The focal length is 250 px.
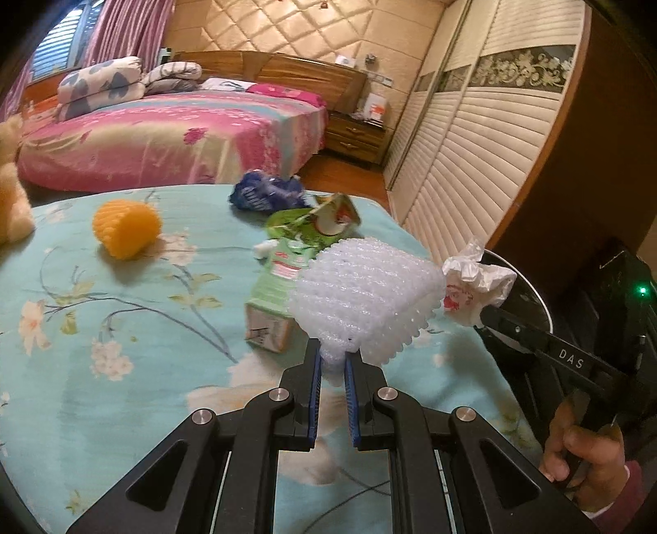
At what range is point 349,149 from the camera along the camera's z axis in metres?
2.058

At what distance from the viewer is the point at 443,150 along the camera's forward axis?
989mm

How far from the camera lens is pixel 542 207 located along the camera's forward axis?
40.6 cm

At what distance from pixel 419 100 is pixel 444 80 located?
0.389 metres

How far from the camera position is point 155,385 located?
149 mm

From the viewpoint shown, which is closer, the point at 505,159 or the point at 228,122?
the point at 505,159

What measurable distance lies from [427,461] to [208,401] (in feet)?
0.532

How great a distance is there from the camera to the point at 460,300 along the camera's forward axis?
208 millimetres

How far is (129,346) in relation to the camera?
0.527 feet

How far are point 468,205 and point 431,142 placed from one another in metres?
0.696

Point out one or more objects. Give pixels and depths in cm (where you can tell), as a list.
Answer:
- orange foam net (125,226)
- white foam fruit net (368,298)
- blue wrapper (267,195): 31.7 cm
- floral tablecloth (103,329)

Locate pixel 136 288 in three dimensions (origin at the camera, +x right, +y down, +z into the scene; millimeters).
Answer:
(-188, 7, 199)

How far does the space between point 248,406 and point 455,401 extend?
0.732 ft

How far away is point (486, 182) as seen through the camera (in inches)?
24.48

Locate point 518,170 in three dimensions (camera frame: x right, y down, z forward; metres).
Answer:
(0.475, -0.278, 0.475)

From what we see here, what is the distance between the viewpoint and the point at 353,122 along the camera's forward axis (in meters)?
1.909

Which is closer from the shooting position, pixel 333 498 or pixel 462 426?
pixel 462 426

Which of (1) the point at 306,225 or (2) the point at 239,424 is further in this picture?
(1) the point at 306,225
